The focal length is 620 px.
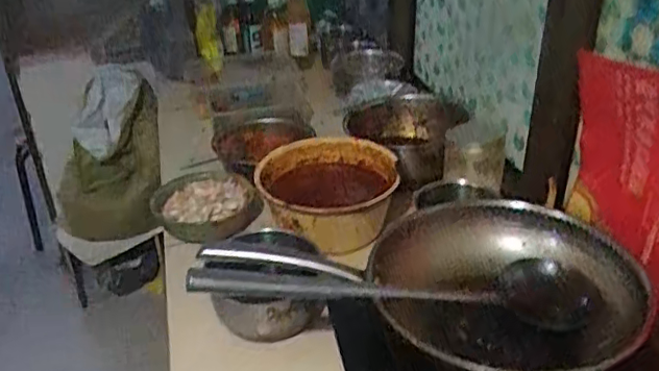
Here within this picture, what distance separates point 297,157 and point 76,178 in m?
1.138

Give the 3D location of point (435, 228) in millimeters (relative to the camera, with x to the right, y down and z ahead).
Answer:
(153, 63, 895)

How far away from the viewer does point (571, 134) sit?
102.1 cm

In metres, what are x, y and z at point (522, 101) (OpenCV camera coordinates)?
(0.359, -0.156, 1.145)

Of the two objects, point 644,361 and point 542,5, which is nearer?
point 644,361

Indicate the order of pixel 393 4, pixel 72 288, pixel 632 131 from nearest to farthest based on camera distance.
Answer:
pixel 632 131 < pixel 393 4 < pixel 72 288

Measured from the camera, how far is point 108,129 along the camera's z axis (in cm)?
198.5

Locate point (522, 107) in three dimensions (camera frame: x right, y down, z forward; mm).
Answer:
(360, -145, 1149)

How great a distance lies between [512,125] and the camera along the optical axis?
1.234 metres

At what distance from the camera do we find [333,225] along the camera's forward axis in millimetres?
1019

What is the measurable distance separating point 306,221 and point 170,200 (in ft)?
0.947

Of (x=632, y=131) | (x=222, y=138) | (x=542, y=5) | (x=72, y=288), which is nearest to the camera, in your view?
(x=632, y=131)

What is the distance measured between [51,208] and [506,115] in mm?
1715

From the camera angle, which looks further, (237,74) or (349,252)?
(237,74)

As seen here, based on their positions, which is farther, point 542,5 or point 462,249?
point 542,5

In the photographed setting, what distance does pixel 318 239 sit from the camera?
3.437 ft

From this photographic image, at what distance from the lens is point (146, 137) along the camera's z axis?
206.8 cm

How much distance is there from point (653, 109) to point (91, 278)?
2034mm

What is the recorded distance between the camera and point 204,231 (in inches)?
42.40

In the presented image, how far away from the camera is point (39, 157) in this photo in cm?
230.6

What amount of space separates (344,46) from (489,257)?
1.128 m

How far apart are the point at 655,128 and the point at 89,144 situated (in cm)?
176.0

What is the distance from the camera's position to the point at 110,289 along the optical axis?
7.607 feet
